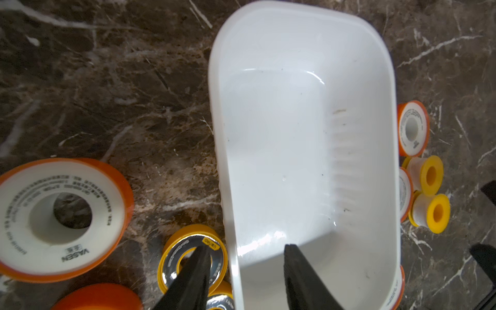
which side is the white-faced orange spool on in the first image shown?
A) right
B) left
B) left
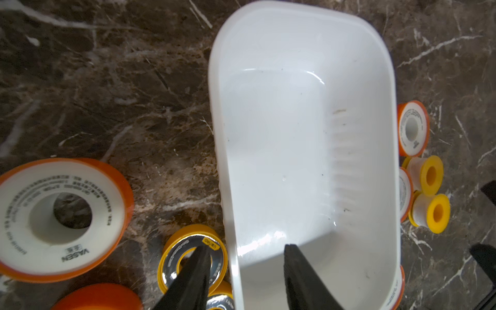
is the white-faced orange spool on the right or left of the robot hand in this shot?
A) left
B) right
A) left
